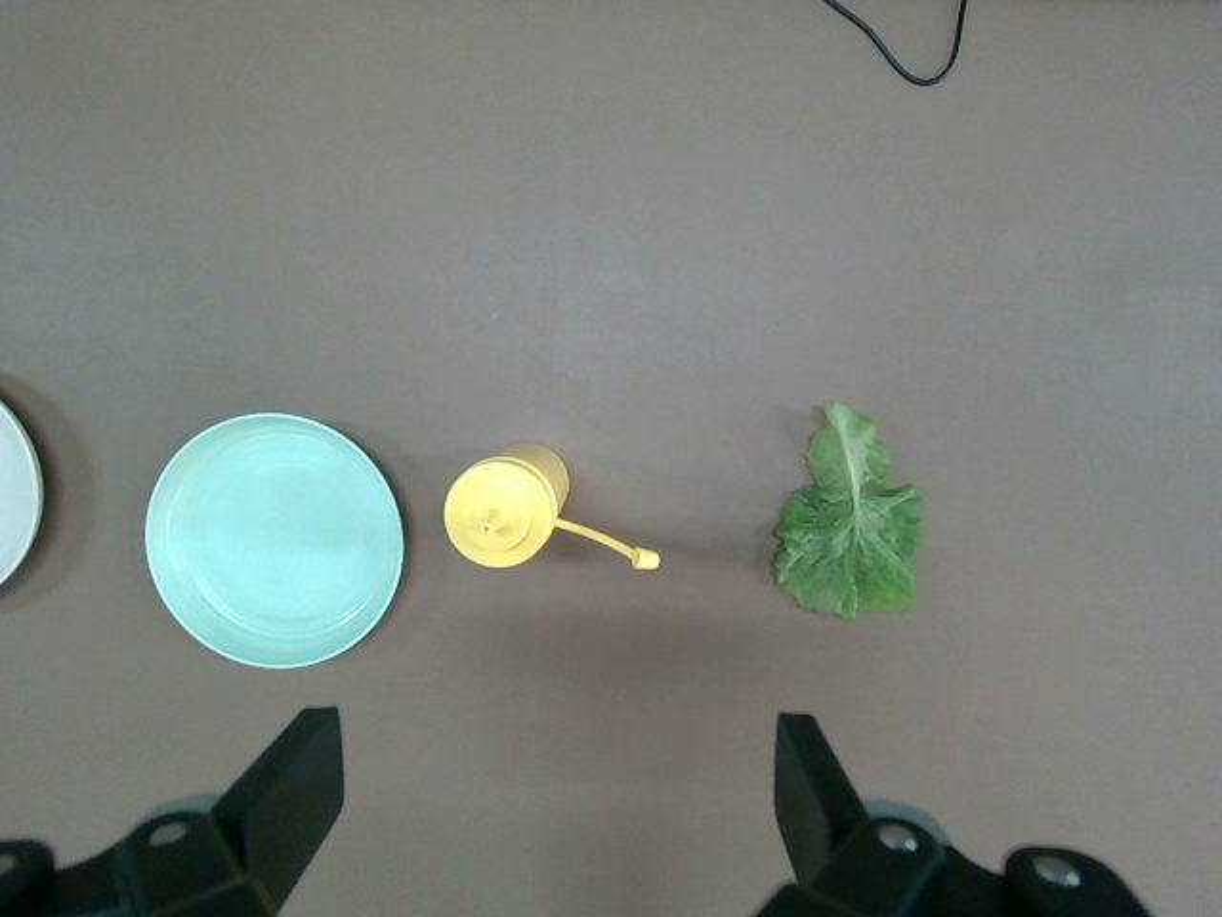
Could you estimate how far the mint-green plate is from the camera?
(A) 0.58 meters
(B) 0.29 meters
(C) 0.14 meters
(A) 0.58 meters
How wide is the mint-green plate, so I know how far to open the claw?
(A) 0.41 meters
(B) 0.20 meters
(B) 0.20 meters
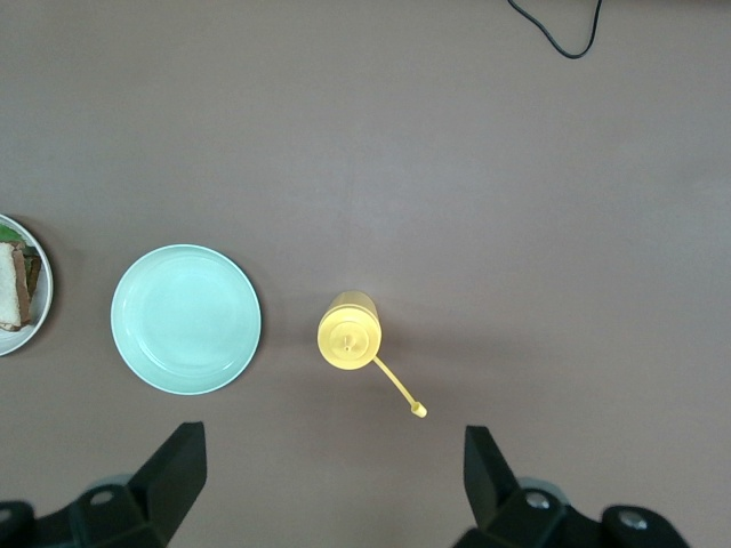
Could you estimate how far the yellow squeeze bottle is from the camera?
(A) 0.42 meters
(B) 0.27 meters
(A) 0.42 meters
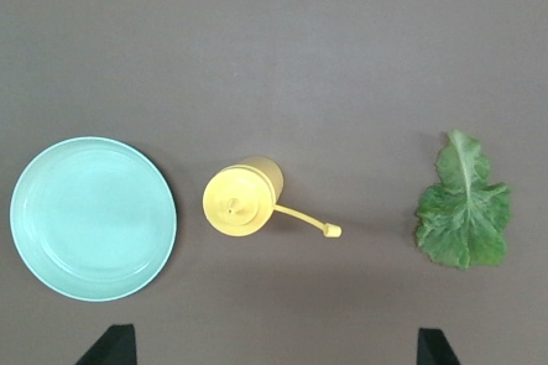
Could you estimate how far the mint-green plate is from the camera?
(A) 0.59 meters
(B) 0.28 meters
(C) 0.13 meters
(A) 0.59 meters
